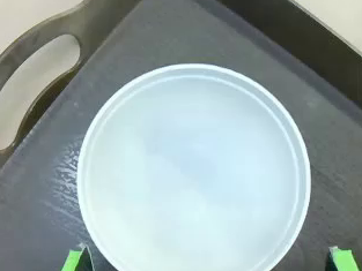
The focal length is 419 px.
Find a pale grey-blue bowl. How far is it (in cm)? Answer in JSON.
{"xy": [193, 177], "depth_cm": 24.3}
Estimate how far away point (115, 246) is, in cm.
19.7
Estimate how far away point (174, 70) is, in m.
0.203
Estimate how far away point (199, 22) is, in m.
0.268
